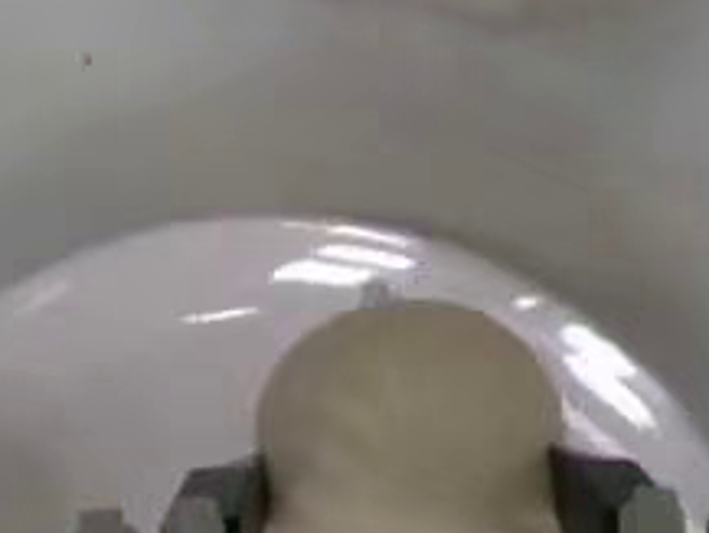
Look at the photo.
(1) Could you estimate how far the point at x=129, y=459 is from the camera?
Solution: 0.328 m
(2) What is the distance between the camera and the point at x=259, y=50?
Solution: 0.351 m
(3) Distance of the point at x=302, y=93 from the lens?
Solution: 0.351 m
